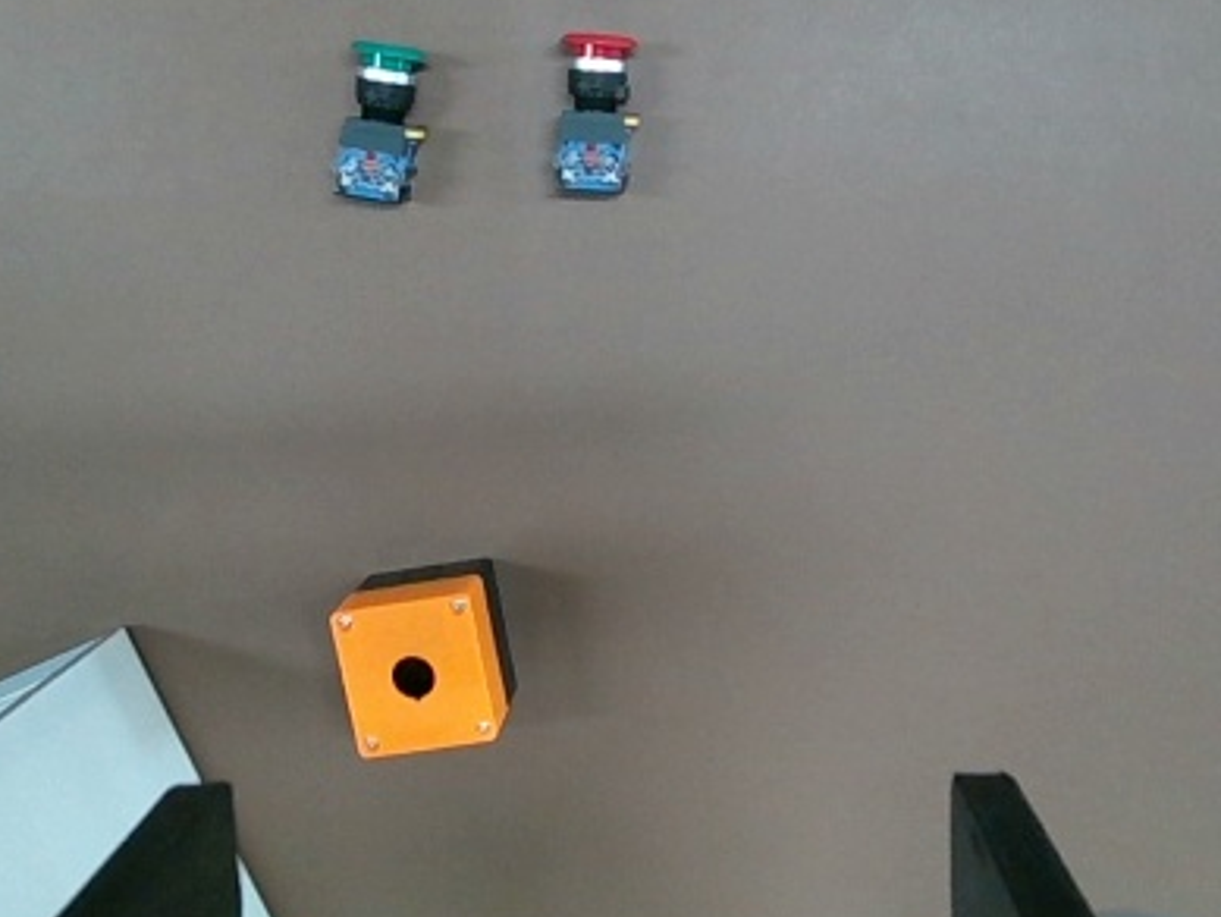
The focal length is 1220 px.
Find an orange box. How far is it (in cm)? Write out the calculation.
Pixel: (422, 635)
Edge pixels: (343, 672), (508, 647)
Size in pixels = √((508 − 343)² + (672 − 647)²) = 167 px
Actual size ≈ 8.3 cm
Distance = focal length × actual size / size in pixels = 1220 × 8.3 / 167 = 60.6 cm
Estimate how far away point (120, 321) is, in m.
0.653
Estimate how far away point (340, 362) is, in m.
0.651
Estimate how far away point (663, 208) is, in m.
0.633
